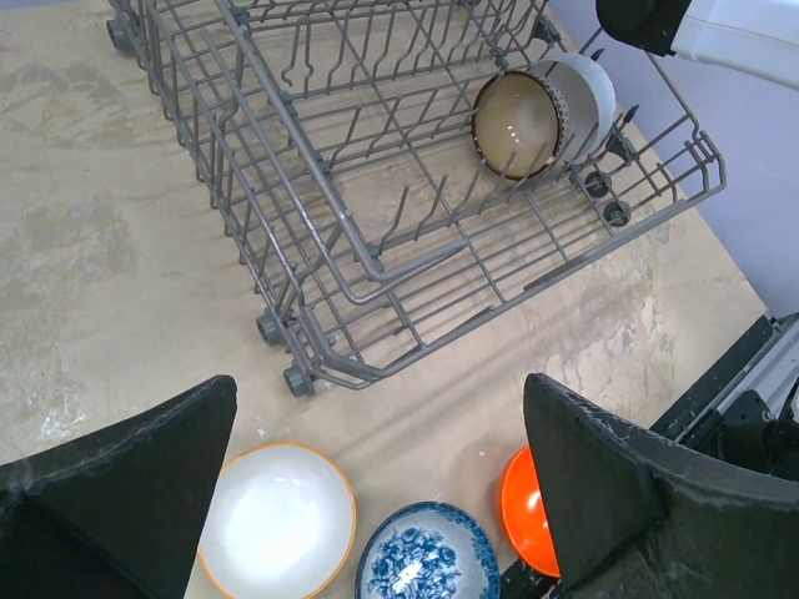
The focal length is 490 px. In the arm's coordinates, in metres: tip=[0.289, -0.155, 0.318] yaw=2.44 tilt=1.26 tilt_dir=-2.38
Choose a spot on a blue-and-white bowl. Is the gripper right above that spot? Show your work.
Blue-and-white bowl: at (431, 552)
Spot straight below the gripper: (282, 465)
Error right in the image: about 0.135 m
Error up in the image: about -0.065 m
Image right, in the arm's axes = (cos(yaw), sin(yaw)) = (cos(2.44), sin(2.44)) = (-0.764, 0.645)
Image up, in the arm's axes = (-sin(yaw), cos(yaw)) = (-0.645, -0.764)
Move = error right * image right + error up * image up = 0.135 * (-0.764, 0.645) + (-0.065) * (-0.645, -0.764) = (-0.061, 0.137) m
New position = tip + move = (0.289, -0.155) + (-0.061, 0.137) = (0.228, -0.018) m
Length of the move = sqrt((-0.061)^2 + 0.137^2) = 0.150 m
Lined up (within 0.02 m)? 0.150 >= 0.02, so no
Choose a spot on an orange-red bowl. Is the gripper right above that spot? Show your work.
Orange-red bowl: at (522, 512)
Spot straight below the gripper: (282, 465)
Error right in the image: about 0.221 m
Error up in the image: about -0.034 m
Image right, in the arm's axes = (cos(yaw), sin(yaw)) = (cos(2.44), sin(2.44)) = (-0.764, 0.645)
Image up, in the arm's axes = (-sin(yaw), cos(yaw)) = (-0.645, -0.764)
Move = error right * image right + error up * image up = 0.221 * (-0.764, 0.645) + (-0.034) * (-0.645, -0.764) = (-0.147, 0.169) m
New position = tip + move = (0.289, -0.155) + (-0.147, 0.169) = (0.142, 0.014) m
Length of the move = sqrt((-0.147)^2 + 0.169^2) = 0.224 m
Lined up (within 0.02 m)? 0.224 >= 0.02, so no
